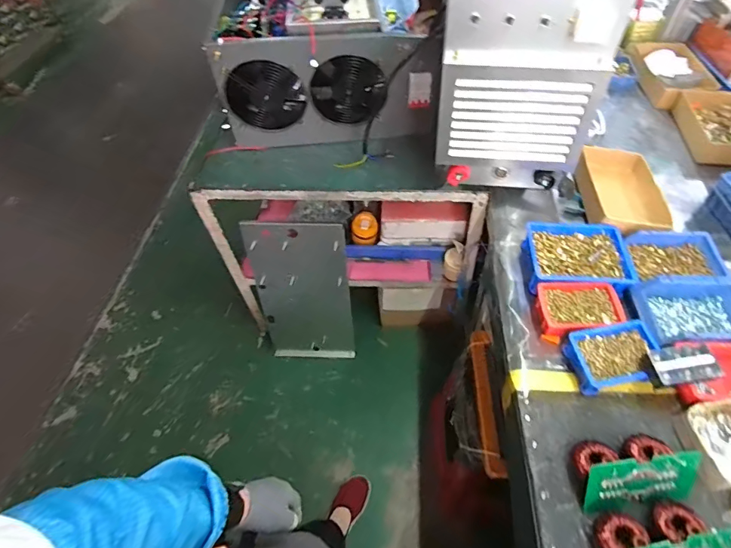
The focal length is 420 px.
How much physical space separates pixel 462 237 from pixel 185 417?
107.8 cm

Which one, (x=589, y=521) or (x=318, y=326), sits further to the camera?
(x=318, y=326)

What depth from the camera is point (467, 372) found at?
3.436ft

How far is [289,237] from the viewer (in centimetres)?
125.6

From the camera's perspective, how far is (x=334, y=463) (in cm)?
139.0

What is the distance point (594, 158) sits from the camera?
1.018 metres

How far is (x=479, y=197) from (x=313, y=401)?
898mm

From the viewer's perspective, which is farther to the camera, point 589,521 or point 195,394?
point 195,394

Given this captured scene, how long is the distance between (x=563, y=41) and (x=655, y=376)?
1.939 ft

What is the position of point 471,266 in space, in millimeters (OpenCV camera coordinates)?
(319, -27, 1231)

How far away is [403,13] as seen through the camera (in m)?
1.451

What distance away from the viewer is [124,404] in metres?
1.510

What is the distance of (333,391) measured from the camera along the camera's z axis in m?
1.504

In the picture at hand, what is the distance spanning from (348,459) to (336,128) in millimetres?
1018

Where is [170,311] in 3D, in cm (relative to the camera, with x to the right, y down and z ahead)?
(-75.6, 13.6, 172.9)

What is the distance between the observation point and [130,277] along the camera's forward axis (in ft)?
5.834

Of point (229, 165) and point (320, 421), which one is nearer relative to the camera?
point (229, 165)

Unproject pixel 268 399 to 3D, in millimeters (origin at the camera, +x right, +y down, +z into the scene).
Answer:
(-319, 413, 1495)

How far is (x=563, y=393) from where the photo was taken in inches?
28.81

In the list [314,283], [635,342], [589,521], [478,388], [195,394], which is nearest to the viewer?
[589,521]

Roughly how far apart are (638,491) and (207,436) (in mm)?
1233

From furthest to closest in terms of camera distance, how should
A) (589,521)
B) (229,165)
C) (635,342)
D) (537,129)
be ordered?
(229,165) > (537,129) > (635,342) > (589,521)

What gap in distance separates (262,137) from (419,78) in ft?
1.457
